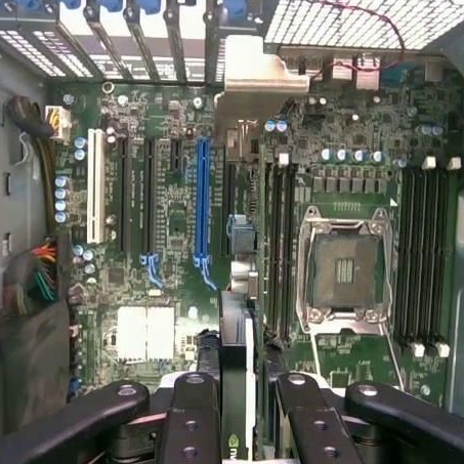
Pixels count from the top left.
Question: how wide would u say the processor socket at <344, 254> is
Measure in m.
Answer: About 0.075 meters.

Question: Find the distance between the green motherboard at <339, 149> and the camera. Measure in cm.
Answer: I'd say 32.0 centimeters.

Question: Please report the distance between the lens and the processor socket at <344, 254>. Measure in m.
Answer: 0.322 meters, roughly.

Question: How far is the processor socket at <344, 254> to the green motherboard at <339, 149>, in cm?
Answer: It's about 8.4 centimeters.

